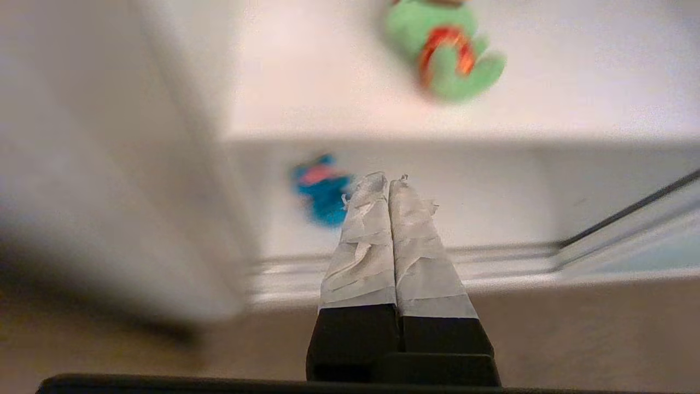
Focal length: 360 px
<question>Determine whether the surface at (x=302, y=71) is located at a distance greater than 29 centimetres from the camera. True or false?</question>
<answer>true</answer>
<question>Determine whether the surface at (x=455, y=81) is located at a distance greater than 64 centimetres from the camera. True or false?</question>
<answer>false</answer>
<question>Determine whether the surface at (x=476, y=140) is located at a distance greater than 100 centimetres from the camera. True or false?</question>
<answer>false</answer>
<question>Determine whether the surface at (x=188, y=302) is located at a distance greater than 90 centimetres from the camera. True or false?</question>
<answer>false</answer>
<question>Determine whether the surface at (x=7, y=225) is located at a distance greater than 60 centimetres from the camera. True or false?</question>
<answer>false</answer>
<question>Determine whether the surface at (x=272, y=73) is located at a distance greater than 30 centimetres from the camera. True or false?</question>
<answer>true</answer>
<question>If I'm looking through this camera, how far away is the surface at (x=331, y=28)?</question>
<answer>49.1 centimetres</answer>
<question>Work out how far the surface at (x=331, y=28) is from the surface at (x=302, y=71).</question>
<answer>9.4 centimetres</answer>
